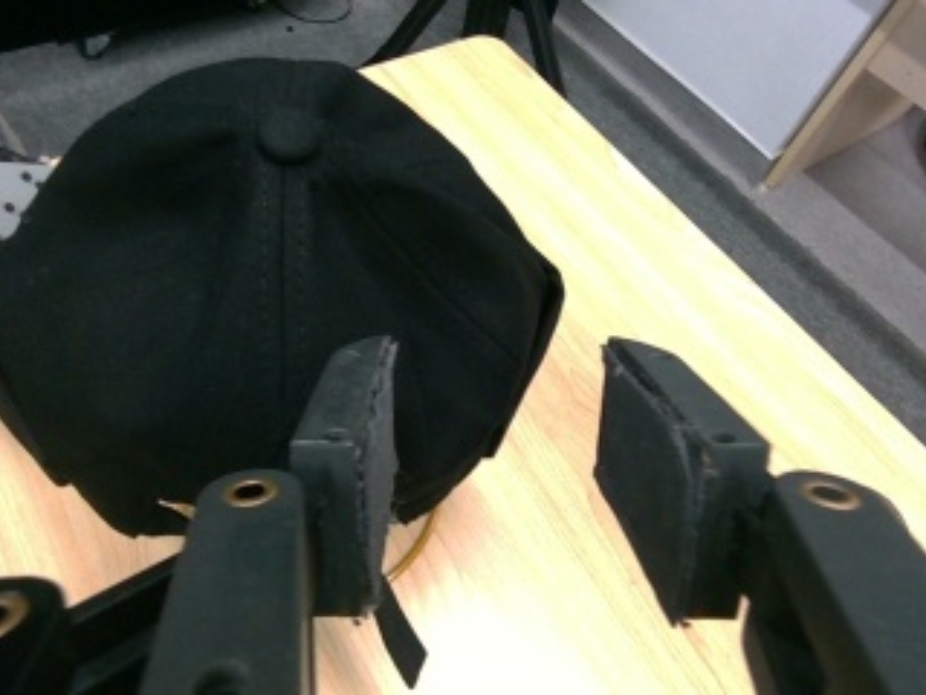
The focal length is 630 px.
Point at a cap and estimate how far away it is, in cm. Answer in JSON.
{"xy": [250, 273], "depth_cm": 15.8}
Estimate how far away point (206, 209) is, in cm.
17.6
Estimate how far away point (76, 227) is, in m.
0.189
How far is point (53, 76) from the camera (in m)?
1.409
